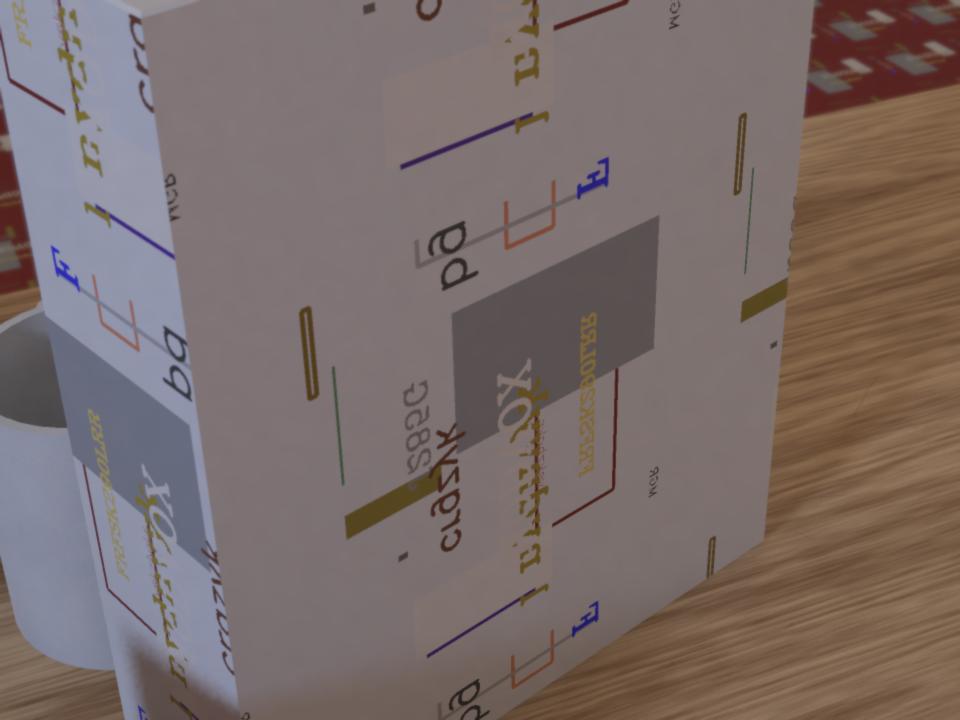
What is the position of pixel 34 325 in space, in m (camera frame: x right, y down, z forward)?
(-0.121, -0.009, 0.440)

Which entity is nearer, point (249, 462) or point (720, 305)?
point (249, 462)

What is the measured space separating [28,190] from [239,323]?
5.8cm

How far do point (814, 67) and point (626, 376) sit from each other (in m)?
2.391

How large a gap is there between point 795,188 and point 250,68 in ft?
0.577

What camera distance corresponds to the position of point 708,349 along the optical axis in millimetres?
411

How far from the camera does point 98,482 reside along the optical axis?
1.169 feet

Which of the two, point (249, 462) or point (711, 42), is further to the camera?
point (711, 42)

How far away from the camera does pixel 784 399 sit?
0.532 m

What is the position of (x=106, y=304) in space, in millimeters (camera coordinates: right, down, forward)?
(-73, -11, 315)

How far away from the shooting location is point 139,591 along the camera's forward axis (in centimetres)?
36.3

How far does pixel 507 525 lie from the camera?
0.383 m

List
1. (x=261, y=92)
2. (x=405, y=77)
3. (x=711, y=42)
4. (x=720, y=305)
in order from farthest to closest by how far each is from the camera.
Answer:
(x=720, y=305) → (x=711, y=42) → (x=405, y=77) → (x=261, y=92)

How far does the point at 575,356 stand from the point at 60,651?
0.167 metres

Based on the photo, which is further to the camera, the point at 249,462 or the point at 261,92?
the point at 249,462

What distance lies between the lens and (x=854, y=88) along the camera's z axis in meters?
2.599

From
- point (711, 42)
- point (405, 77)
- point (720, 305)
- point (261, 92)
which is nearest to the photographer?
point (261, 92)

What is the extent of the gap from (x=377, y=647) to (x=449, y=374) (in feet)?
0.223

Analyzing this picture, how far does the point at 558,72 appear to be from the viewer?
332 mm

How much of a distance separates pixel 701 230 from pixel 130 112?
0.523ft

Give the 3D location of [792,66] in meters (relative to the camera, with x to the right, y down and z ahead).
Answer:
(0.075, -0.070, 0.386)

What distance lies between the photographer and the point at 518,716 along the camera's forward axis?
0.415 metres

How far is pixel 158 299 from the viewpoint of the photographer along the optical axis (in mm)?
296
